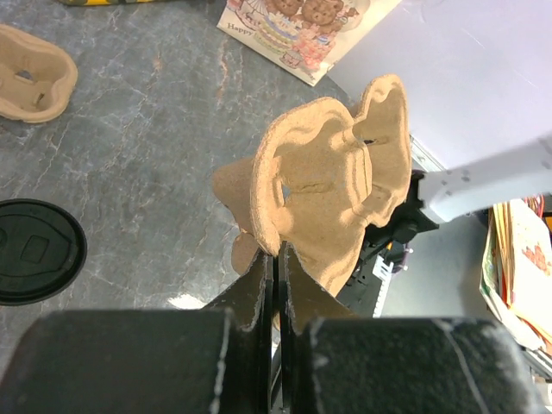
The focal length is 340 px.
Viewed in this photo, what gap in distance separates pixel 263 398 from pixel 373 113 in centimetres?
19.2

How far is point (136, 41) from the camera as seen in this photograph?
0.496 metres

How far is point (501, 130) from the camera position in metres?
0.702

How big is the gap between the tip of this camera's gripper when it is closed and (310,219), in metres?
0.051

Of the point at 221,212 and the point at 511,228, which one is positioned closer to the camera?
the point at 221,212

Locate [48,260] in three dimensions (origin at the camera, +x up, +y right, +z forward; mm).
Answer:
(-42, -188, 270)

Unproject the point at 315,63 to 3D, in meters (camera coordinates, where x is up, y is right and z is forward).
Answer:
(0.262, 0.062, 0.611)

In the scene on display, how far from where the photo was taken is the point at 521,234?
2.583 feet

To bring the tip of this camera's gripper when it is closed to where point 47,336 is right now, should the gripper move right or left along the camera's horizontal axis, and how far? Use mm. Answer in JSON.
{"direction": "left", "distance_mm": 21}

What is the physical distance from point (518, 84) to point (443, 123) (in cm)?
15.3

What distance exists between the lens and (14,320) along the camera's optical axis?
0.328 metres

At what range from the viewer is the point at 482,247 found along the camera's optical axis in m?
0.801

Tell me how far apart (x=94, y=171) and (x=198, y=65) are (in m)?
0.245

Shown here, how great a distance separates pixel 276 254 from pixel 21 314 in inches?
13.35

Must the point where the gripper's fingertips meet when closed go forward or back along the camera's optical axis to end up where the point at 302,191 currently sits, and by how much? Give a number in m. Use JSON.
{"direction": "forward", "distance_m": 0.047}

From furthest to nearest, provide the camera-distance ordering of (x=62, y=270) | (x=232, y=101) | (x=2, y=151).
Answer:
(x=232, y=101) → (x=2, y=151) → (x=62, y=270)

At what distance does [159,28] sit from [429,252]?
64.3cm

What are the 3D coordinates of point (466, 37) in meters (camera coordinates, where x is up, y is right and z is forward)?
(0.303, 0.329, 0.594)

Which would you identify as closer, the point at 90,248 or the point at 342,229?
the point at 342,229

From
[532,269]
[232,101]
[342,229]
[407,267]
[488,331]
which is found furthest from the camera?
[532,269]

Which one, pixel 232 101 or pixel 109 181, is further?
pixel 232 101

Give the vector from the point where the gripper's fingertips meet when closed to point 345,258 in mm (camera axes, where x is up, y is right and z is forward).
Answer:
(-9, 37, 38)

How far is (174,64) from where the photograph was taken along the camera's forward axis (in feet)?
1.700

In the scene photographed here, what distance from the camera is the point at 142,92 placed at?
0.475 meters

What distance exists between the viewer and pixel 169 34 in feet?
1.739

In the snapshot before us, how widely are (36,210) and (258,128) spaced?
358mm

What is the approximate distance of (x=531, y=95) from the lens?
0.626 metres
